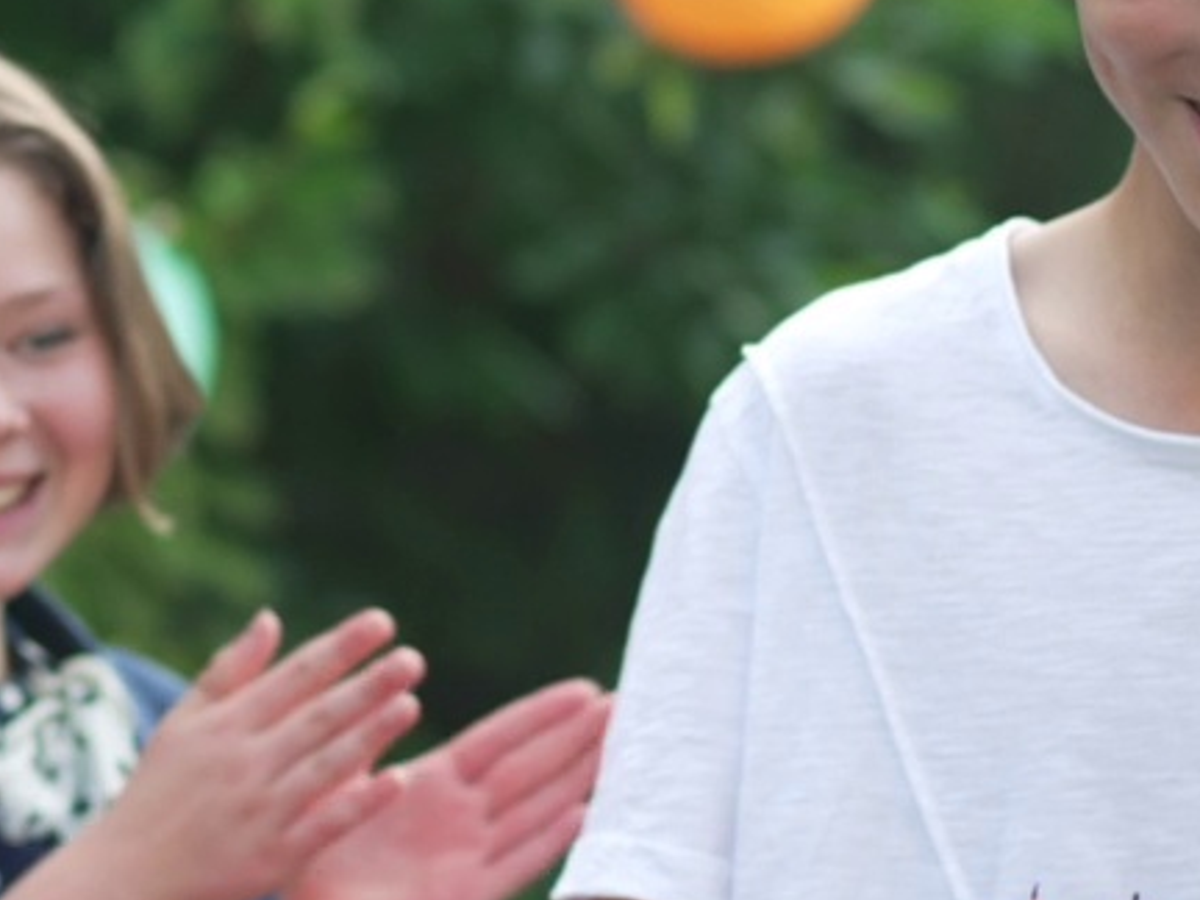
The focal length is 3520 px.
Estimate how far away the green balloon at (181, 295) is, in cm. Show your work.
Opposite edges: (142, 218), (216, 388)
True span ≈ 23.3 cm
Span in the image = √((216 - 142)² + (388 - 218)²) = 185 px
Depth = focal length · true span / span in the image = 3520 · 23.3 / 185 = 443.3 cm
